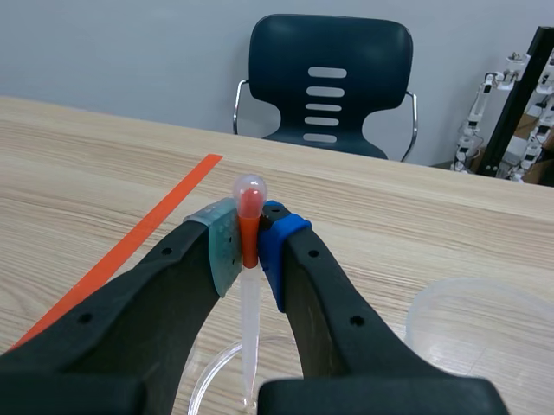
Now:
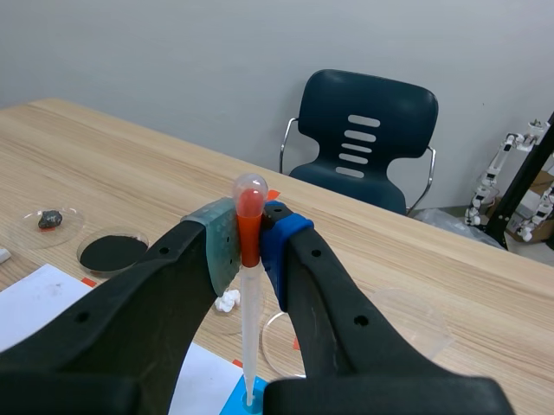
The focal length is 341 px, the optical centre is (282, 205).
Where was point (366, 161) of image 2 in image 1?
[337, 121]
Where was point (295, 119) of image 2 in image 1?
[245, 82]
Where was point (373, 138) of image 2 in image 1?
[341, 92]
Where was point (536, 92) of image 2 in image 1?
[511, 22]
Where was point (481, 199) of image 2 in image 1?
[465, 151]
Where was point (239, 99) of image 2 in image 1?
[174, 68]
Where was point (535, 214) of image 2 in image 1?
[523, 159]
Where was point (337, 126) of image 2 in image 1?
[296, 84]
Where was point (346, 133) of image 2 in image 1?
[309, 91]
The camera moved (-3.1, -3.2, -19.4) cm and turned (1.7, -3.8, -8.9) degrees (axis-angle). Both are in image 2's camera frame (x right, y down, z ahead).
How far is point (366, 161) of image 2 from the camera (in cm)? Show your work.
Same point in image 1: (337, 121)
Lens distortion: small
Corrected for the turn = (337, 121) rotated by (-1.7, 3.8, 8.9) degrees = (372, 142)
Parallax in y = 142 - 161 = -19 px
Pixels from centre = 142 - 205 = -63 px
Depth = (focal length * move down - pixels from centre * move ahead) / parallax = (341 * (-3.2) - (-63) * (-19.4)) / (-19) = (-1091.2 - 1222.2) / (-19) = -2313.4 / (-19) = 121.8 cm
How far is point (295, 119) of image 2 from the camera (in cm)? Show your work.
Same point in image 1: (245, 82)
Lens distortion: small
Corrected for the turn = (245, 82) rotated by (-1.7, 3.8, 8.9) degrees = (286, 91)
Parallax in y = 91 - 119 = -28 px
Pixels from centre = 91 - 205 = -114 px
Depth = (focal length * move down - pixels from centre * move ahead) / parallax = (341 * (-3.2) - (-114) * (-19.4)) / (-28) = (-1091.2 - 2211.6) / (-28) = -3302.8 / (-28) = 118.0 cm
